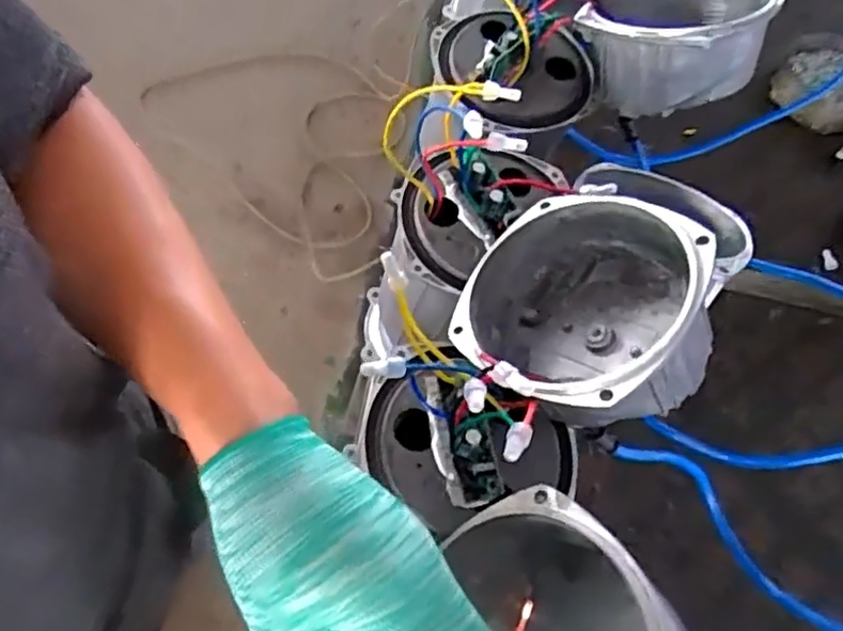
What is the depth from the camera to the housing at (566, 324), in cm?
39.9
